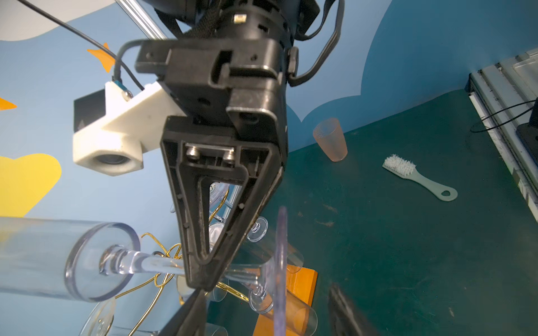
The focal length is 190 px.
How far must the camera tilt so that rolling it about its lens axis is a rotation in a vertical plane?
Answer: 33 degrees
